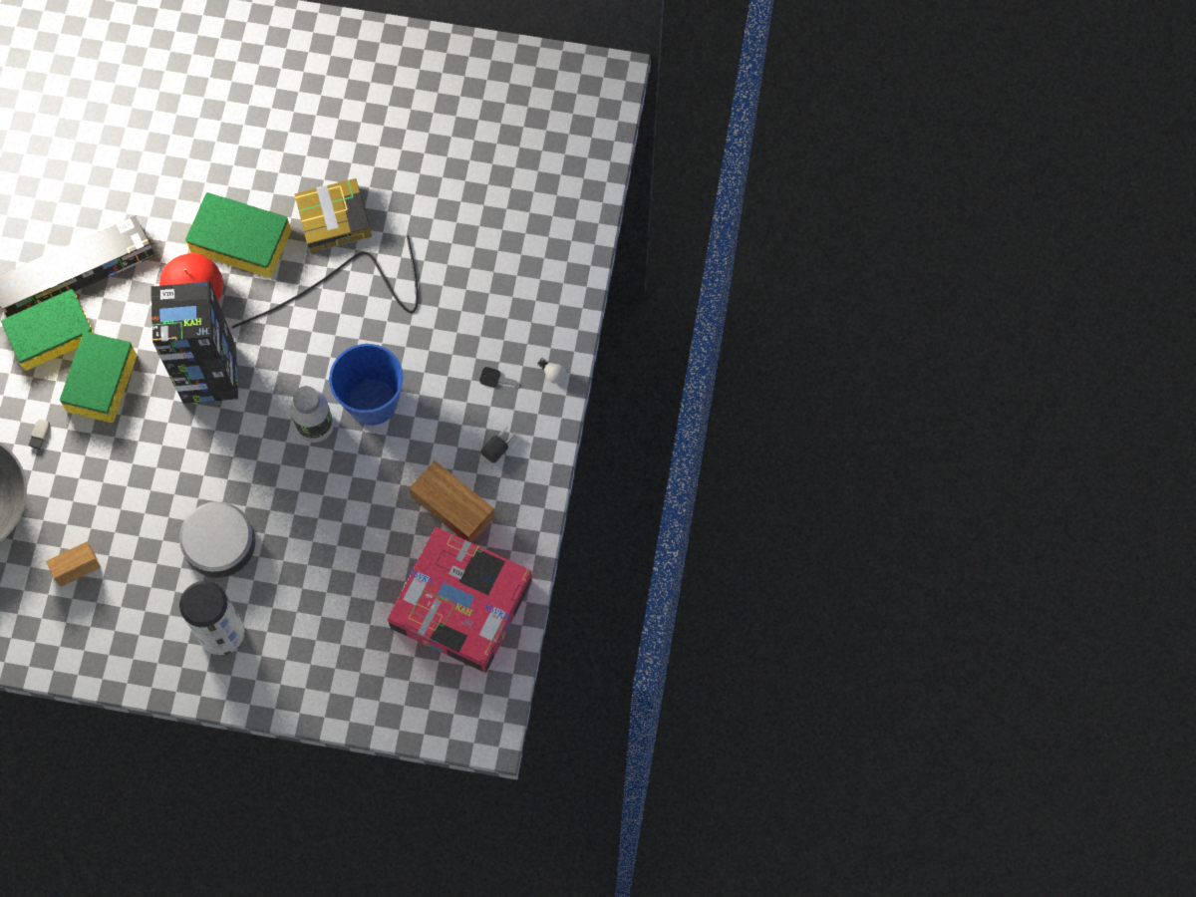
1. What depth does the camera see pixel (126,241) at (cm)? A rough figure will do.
Roughly 264 cm.
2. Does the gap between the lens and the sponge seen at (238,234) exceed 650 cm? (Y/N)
N.
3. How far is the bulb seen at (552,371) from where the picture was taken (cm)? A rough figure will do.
Roughly 260 cm.
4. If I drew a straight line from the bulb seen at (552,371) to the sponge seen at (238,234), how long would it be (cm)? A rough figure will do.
Roughly 42 cm.
